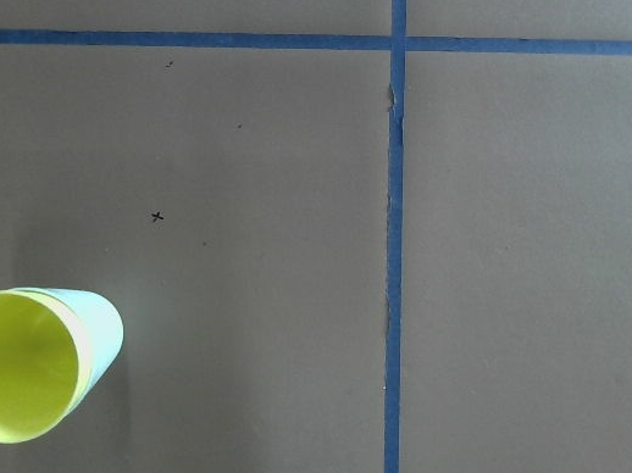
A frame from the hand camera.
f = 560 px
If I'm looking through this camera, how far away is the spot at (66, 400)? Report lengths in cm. 33.4 cm
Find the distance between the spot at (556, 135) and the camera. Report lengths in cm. 39.4 cm
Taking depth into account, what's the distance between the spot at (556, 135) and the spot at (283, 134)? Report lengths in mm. 191 mm
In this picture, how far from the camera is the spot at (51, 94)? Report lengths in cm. 38.5 cm
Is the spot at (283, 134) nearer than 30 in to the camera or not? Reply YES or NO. YES
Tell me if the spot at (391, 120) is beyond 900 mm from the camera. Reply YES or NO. NO
